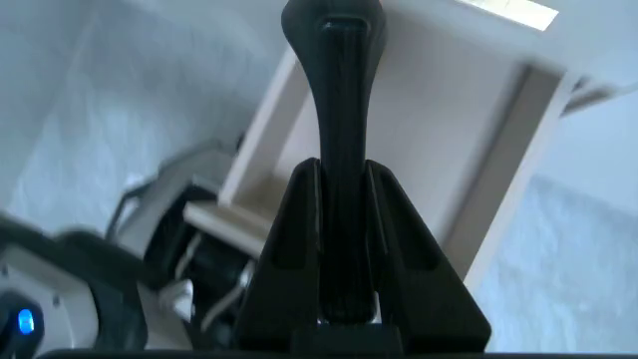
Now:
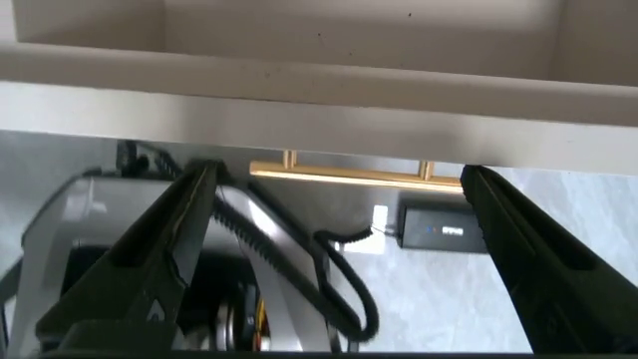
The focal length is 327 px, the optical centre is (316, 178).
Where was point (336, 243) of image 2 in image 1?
hidden
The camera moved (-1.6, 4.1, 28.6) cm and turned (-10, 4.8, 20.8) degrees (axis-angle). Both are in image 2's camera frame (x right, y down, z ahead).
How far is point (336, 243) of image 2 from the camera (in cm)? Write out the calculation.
In image 1: hidden, so can't triangulate
Depth by eye ≈ 71.8 cm
